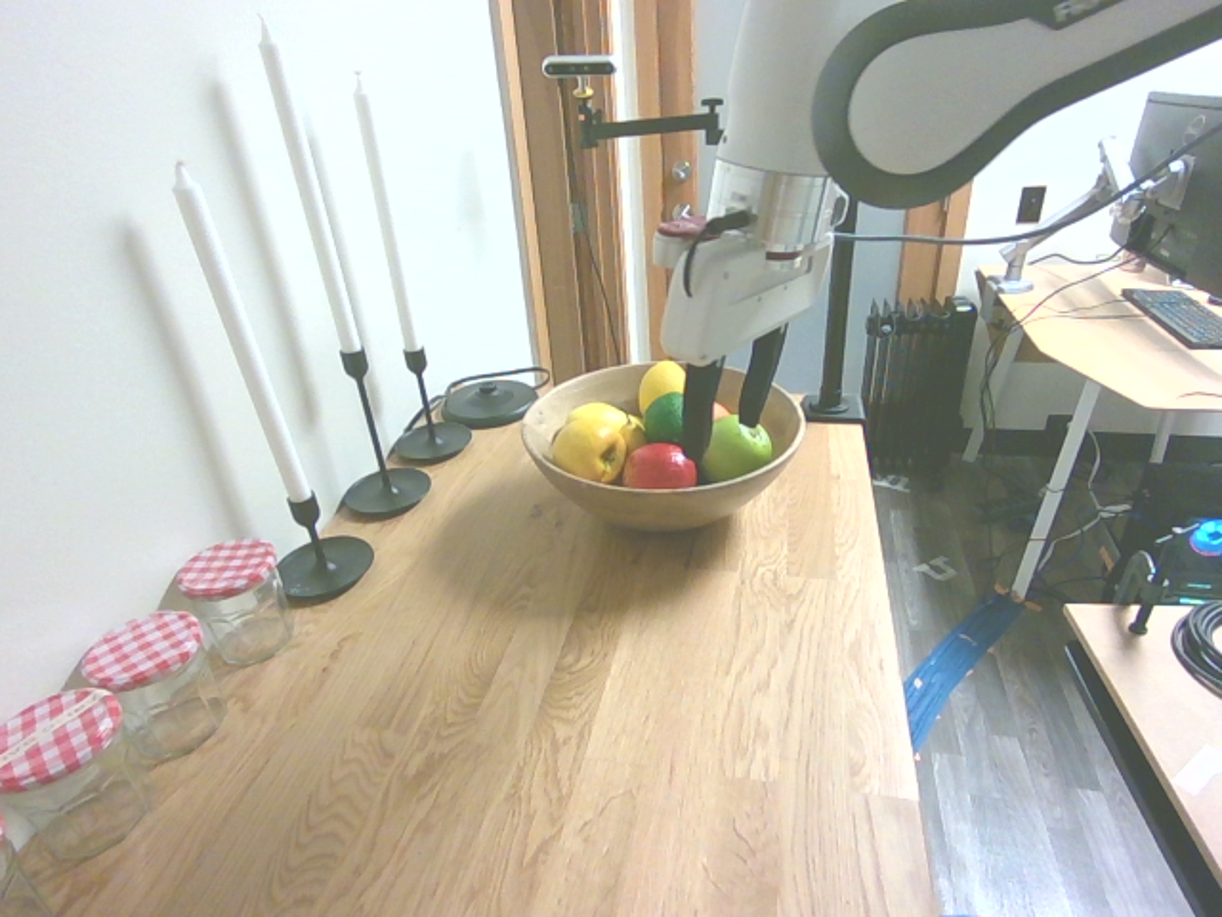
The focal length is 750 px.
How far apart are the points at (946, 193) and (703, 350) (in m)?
0.17
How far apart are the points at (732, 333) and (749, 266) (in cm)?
4.8
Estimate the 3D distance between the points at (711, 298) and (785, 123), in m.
0.12
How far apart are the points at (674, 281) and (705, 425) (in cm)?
12.6
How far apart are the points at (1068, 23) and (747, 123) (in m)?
0.19
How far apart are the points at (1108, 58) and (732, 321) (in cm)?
24.9
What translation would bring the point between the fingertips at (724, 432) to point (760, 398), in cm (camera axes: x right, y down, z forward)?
3.3, -3.0, 1.3
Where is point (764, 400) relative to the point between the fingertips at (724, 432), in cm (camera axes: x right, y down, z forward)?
3.7, -2.9, 1.6
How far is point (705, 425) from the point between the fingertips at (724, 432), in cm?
6.1
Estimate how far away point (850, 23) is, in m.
0.46
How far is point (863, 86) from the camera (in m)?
0.38
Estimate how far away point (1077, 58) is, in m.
0.35
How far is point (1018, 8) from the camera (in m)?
0.35
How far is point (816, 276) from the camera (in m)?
0.62
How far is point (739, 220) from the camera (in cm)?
51.4
